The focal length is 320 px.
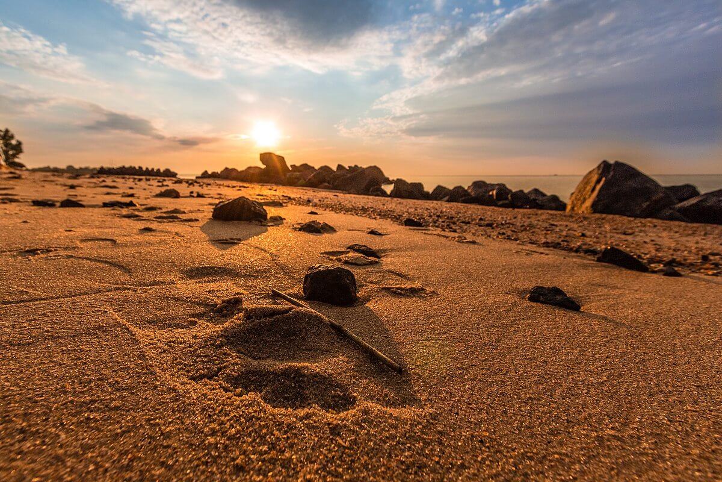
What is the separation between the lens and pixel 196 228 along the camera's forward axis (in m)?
3.75

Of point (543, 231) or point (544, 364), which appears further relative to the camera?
point (543, 231)

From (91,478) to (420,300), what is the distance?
1.65 metres

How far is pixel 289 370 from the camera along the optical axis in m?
1.24

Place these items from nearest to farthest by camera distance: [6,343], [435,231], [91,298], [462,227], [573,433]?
[573,433] → [6,343] → [91,298] → [435,231] → [462,227]

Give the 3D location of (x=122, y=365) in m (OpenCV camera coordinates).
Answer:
(-0.87, 0.45, 1.18)

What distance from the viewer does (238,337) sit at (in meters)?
1.44

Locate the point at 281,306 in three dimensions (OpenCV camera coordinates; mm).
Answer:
(-428, 354, 1742)

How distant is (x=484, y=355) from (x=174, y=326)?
4.67 ft

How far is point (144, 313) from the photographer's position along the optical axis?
1579 mm

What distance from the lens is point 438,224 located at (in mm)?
5867

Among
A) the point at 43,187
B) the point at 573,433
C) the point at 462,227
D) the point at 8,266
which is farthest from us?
the point at 43,187

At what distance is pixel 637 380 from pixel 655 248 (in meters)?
4.86

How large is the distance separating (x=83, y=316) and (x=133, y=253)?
1169 mm

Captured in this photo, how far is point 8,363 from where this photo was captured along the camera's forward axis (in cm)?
114

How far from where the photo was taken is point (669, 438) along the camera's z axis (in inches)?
40.4

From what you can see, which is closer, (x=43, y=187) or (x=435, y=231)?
(x=435, y=231)

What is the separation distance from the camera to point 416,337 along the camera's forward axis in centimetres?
156

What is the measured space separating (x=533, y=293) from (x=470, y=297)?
0.45 m

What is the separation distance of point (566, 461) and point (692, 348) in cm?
129

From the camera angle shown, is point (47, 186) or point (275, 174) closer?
point (47, 186)

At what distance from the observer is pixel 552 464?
912 millimetres

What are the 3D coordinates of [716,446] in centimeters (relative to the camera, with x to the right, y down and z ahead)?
(111, 64, 101)
